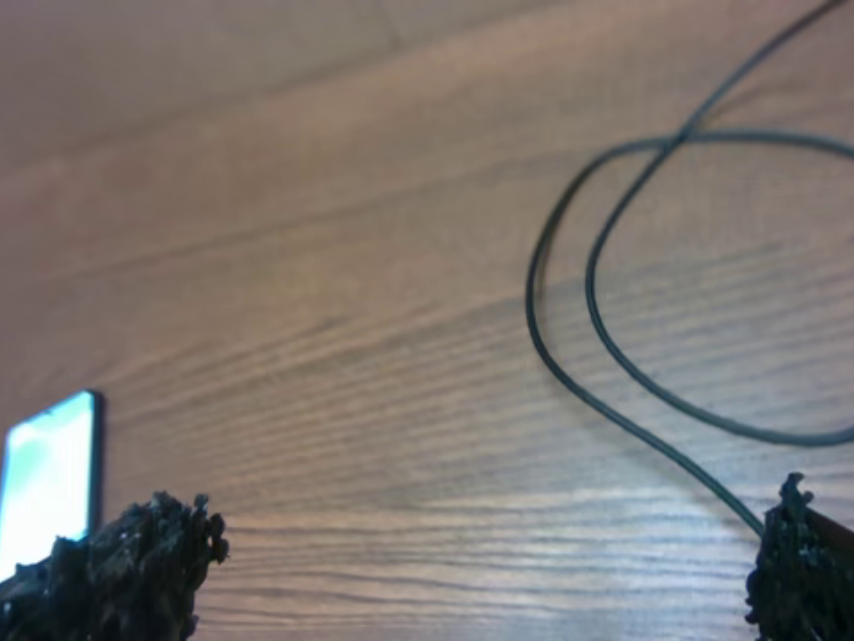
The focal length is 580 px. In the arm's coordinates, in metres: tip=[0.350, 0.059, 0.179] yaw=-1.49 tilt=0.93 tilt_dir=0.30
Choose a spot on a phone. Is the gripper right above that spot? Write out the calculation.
Phone: at (52, 456)
Where the gripper would land: (609, 583)
Error right in the picture ≈ -0.362 m
Error up in the picture ≈ 0.078 m
Picture right, in the arm's axes = (cos(yaw), sin(yaw)) = (cos(-1.49), sin(-1.49)) = (0.081, -0.997)
Picture up, in the arm's axes = (-sin(yaw), cos(yaw)) = (0.997, 0.081)
Move = error right · picture right + error up · picture up = -0.362 · (0.081, -0.997) + 0.078 · (0.997, 0.081) = (0.048, 0.367) m
New position = tip + move = (0.350, 0.059) + (0.048, 0.367) = (0.398, 0.426) m
Distance to move = √(0.048² + 0.367²) = 0.370 m
Lined up (within 0.02 m)? 0.370 ≥ 0.02, so no
